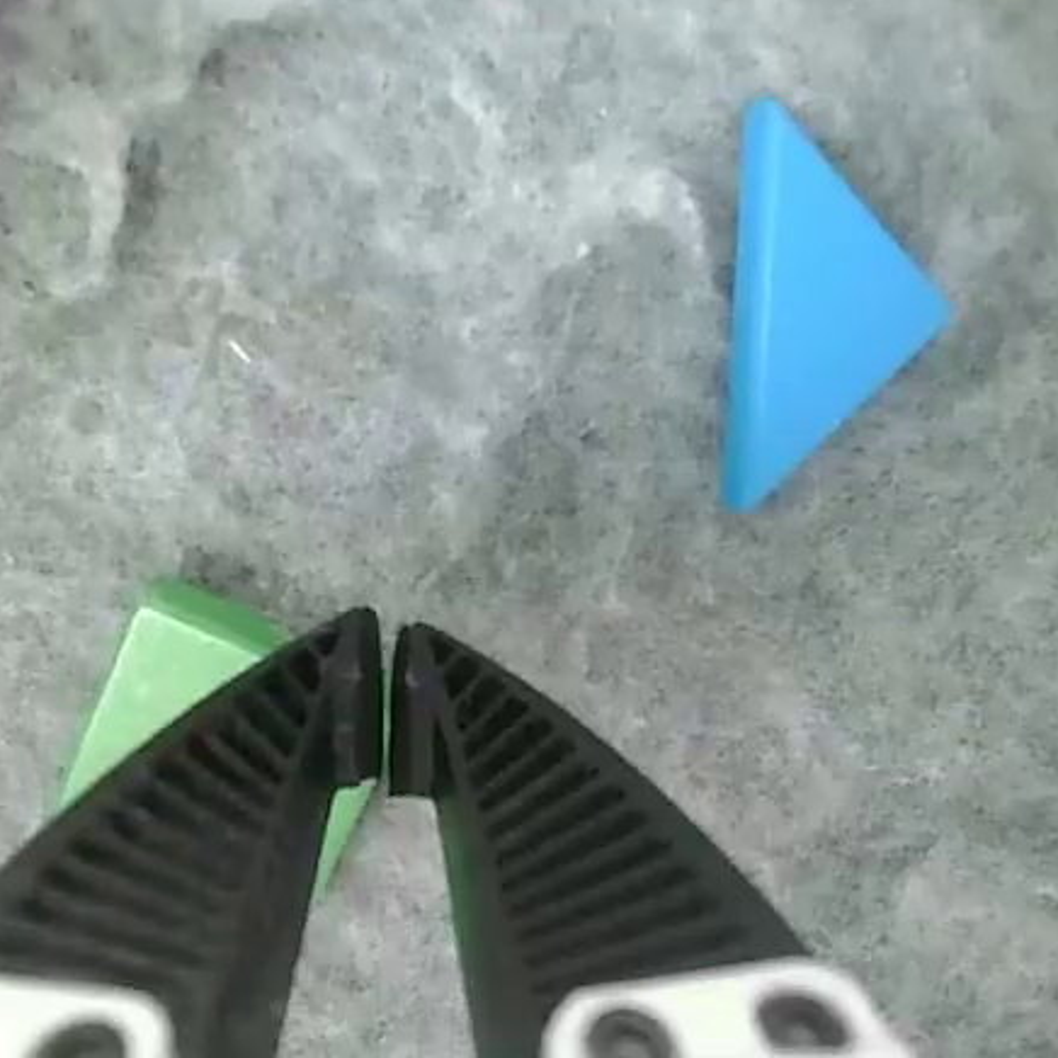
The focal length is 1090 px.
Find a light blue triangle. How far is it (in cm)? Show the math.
Location: (835, 306)
Opposite edges: (733, 303), (949, 315)
Apparent size = sqrt((949 - 733)^2 + (315 - 303)^2) = 216 px
True size: about 2.6 cm
Depth = focal length * true size / apparent size = 1090 * 2.6 / 216 = 13.1 cm
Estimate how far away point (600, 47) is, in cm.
12.8
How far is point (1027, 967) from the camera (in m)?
0.159
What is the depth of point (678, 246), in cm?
13.3
